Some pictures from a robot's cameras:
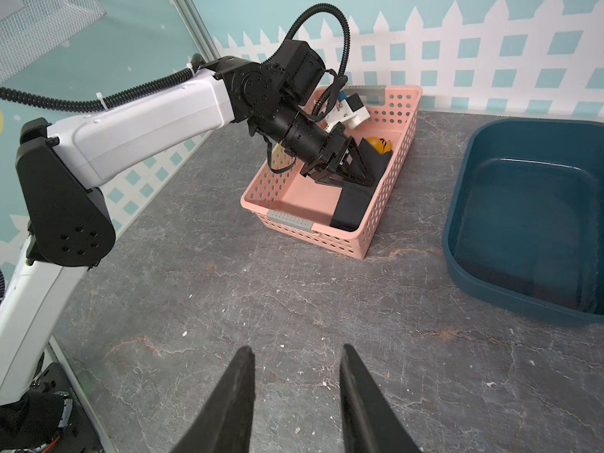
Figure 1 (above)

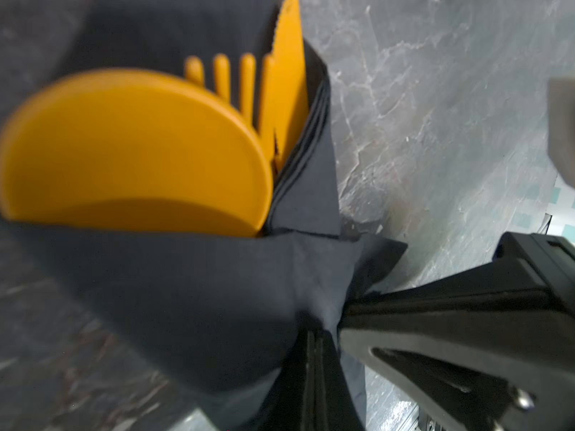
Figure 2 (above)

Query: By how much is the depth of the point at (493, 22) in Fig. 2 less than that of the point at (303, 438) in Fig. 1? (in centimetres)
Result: 19.0 centimetres
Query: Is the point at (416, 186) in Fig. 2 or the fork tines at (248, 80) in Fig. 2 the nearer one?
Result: The fork tines at (248, 80) in Fig. 2
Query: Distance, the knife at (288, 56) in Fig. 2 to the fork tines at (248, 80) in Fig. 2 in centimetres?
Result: 1.3 centimetres
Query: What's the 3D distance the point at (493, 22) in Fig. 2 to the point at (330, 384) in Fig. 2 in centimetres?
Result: 17.8 centimetres
